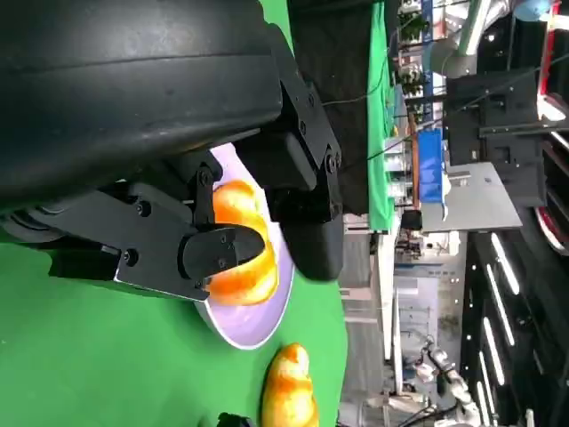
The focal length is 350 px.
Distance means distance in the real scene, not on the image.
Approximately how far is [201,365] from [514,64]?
5.553 meters

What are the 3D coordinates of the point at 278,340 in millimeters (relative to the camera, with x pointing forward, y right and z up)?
(412, -12, -148)

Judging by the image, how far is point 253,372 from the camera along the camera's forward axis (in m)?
0.350

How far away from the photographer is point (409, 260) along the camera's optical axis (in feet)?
16.999

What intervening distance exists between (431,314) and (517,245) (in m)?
1.479

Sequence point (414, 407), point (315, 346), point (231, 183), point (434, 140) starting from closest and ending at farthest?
point (231, 183)
point (315, 346)
point (434, 140)
point (414, 407)

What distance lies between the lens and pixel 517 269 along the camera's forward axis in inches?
175.84

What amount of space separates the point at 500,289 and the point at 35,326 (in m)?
5.453

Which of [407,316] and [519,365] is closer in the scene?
[519,365]

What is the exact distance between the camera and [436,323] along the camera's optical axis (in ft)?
16.137

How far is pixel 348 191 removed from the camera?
1.111 meters

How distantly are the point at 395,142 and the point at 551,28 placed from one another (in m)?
4.192

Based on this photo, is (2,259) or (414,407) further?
(414,407)

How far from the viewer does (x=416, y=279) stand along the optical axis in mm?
5148

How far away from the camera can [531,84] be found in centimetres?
215.0

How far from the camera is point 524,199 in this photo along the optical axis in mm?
2100

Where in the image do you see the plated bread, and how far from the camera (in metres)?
(252, 280), 0.258 metres

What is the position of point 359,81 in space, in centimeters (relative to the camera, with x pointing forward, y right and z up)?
(93.2, 18.8, 35.8)
